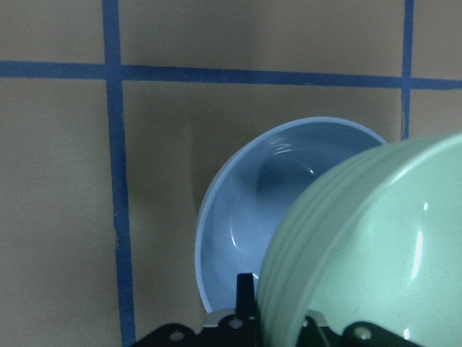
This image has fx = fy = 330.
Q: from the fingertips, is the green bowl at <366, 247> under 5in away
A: yes
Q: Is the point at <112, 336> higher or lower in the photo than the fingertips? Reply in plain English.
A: The point at <112, 336> is lower in the photo.
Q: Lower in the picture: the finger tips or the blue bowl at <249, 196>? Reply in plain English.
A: In the picture, the finger tips appear lower than the blue bowl at <249, 196>.
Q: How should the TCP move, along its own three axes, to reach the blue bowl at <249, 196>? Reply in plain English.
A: Relative to the gripper's fingertips, the blue bowl at <249, 196> is positioned 0in left, 1in up and 4in forward.
